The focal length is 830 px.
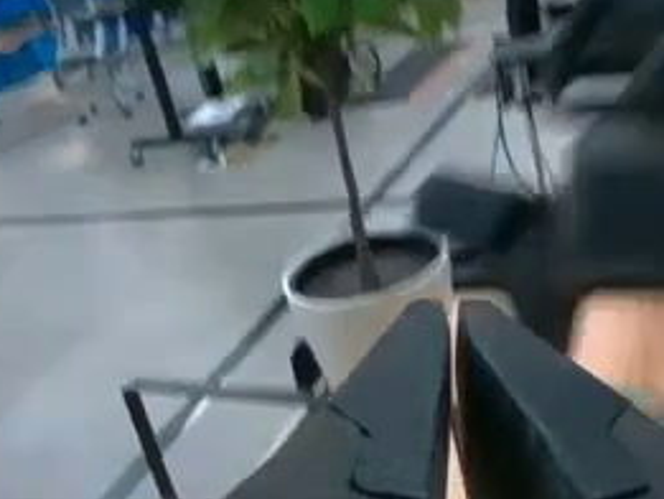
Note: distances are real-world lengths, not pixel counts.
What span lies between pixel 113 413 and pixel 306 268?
6.705 ft

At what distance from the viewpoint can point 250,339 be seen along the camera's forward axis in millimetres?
2778

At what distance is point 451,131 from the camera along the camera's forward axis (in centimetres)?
423.4

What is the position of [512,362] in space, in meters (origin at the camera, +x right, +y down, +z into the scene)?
(0.019, 0.012, 0.084)

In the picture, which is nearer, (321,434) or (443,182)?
(321,434)

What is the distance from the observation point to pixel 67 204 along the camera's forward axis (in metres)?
4.63

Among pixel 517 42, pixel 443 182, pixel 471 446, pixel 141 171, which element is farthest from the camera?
pixel 141 171

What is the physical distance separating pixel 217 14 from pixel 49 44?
20.231ft

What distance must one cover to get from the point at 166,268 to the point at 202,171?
1.23 meters

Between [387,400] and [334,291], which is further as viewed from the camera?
[334,291]

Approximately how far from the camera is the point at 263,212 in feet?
12.55

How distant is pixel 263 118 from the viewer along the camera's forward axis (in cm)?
498.9

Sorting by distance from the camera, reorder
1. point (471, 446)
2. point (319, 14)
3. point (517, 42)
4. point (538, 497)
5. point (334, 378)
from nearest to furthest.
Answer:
point (538, 497) < point (471, 446) < point (319, 14) < point (334, 378) < point (517, 42)

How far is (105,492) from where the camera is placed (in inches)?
86.82

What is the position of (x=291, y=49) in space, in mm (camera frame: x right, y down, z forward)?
(-27, -137, 560)

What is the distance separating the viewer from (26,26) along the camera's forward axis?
20.049 feet

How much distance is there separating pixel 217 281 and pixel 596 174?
3106mm

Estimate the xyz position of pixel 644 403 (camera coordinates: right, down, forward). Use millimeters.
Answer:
(244, 119, 637)

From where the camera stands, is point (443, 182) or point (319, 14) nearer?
point (443, 182)

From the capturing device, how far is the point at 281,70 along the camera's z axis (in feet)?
1.99

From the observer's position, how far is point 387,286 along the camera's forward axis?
652 millimetres

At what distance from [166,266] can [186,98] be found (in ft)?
7.38

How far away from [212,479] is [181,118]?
3517 millimetres
